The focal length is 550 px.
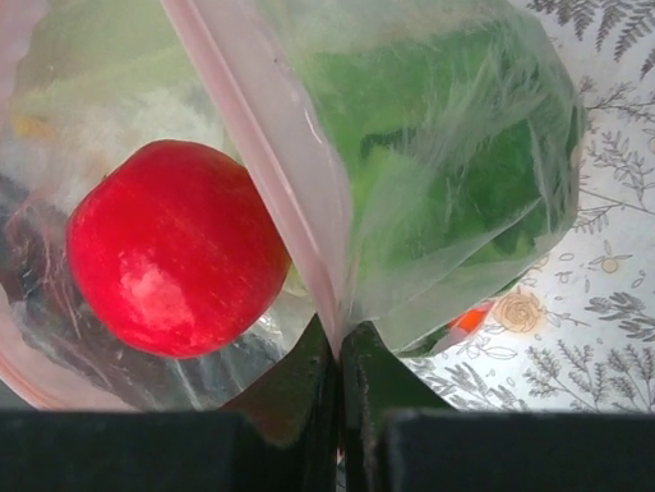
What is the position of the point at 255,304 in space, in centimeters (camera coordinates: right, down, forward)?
(-2.2, 1.9, 17.5)

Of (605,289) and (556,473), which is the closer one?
(556,473)

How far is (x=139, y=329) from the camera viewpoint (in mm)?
164

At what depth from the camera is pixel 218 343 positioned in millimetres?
174

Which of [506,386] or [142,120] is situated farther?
[506,386]

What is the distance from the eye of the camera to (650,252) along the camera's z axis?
1.074ft

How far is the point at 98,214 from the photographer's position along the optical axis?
0.164 m

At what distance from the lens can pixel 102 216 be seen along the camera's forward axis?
163mm

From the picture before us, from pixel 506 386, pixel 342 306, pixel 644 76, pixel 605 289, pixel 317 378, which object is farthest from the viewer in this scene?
pixel 506 386

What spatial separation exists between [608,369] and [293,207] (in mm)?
311

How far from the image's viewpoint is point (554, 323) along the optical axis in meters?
0.357

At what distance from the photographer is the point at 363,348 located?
10.4 centimetres

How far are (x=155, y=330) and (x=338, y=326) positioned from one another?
0.073 metres

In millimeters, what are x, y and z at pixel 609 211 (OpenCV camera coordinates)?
(175, -21, 336)

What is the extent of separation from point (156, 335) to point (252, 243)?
0.039 meters

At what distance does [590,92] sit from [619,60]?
24 millimetres

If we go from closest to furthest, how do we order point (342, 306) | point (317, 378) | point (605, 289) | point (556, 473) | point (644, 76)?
1. point (556, 473)
2. point (317, 378)
3. point (342, 306)
4. point (644, 76)
5. point (605, 289)

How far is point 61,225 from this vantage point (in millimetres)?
175

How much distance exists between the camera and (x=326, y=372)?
0.093m

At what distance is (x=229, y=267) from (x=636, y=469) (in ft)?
0.475

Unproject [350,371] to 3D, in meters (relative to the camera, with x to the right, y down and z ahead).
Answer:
(0.004, 0.022, 0.097)

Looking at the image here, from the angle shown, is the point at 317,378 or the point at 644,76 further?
the point at 644,76

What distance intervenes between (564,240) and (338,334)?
0.280 metres
